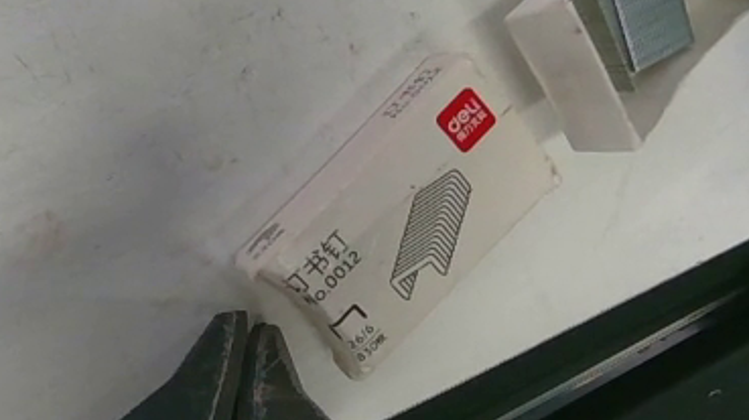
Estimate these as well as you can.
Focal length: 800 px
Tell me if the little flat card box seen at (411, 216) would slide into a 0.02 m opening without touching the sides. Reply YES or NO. NO
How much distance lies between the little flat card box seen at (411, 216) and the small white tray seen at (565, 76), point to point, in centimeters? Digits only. 3.5
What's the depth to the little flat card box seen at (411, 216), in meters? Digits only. 0.137
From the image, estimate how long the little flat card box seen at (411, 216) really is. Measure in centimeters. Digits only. 5.0
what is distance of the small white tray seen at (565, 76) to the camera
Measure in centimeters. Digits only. 13.5
